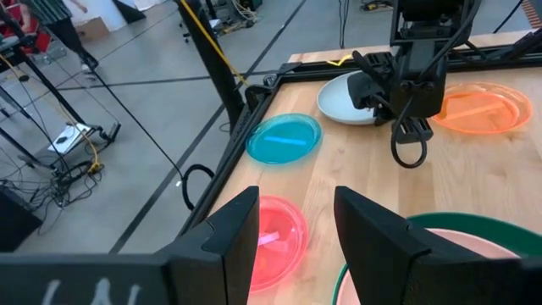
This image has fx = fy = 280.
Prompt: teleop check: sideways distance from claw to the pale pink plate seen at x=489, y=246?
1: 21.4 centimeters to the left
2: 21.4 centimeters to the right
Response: 2: 21.4 centimeters to the right

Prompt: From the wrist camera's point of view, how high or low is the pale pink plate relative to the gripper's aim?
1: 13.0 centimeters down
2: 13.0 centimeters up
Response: 1: 13.0 centimeters down

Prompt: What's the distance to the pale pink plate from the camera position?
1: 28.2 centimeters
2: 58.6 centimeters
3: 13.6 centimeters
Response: 1: 28.2 centimeters

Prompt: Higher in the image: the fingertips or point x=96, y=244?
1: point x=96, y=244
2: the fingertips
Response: 2: the fingertips

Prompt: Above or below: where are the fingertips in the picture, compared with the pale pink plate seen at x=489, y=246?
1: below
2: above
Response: 2: above

